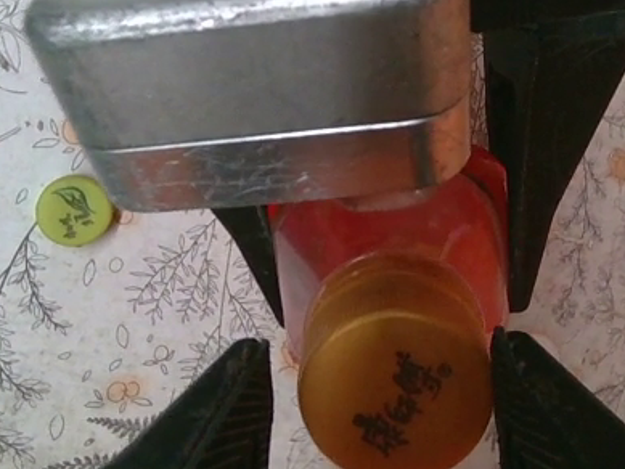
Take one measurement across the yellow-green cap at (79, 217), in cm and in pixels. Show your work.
True size ≈ 2.9 cm
Endpoints: (47, 185), (98, 236)
Size in the image = √((98 − 47)² + (236 − 185)²) = 72 px
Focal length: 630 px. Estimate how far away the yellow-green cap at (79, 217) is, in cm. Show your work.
Depth = focal length × true size ÷ size in the image = 630 × 2.9 ÷ 72 = 25.4 cm
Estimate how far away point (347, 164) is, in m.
0.062
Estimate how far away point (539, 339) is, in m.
0.350
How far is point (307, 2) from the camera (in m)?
0.052
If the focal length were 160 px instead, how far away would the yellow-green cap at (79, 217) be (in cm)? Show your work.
Depth = focal length × true size ÷ size in the image = 160 × 2.9 ÷ 72 = 6.4 cm
